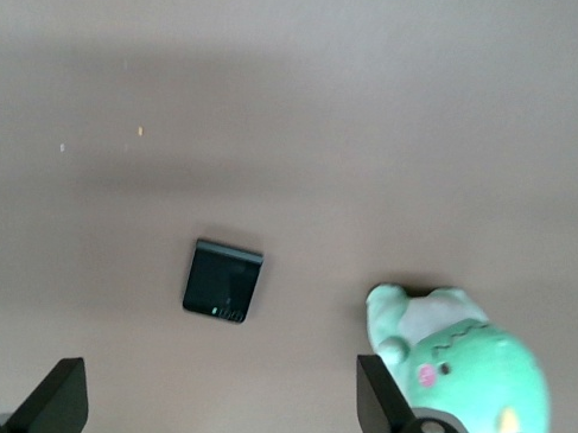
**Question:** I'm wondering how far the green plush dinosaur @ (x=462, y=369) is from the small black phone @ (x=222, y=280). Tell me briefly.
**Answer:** roughly 0.241 m

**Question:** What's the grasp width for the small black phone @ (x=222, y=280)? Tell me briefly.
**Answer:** It measures about 0.071 m.

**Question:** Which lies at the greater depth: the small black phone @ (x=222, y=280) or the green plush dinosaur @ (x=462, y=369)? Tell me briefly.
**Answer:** The small black phone, by depth.

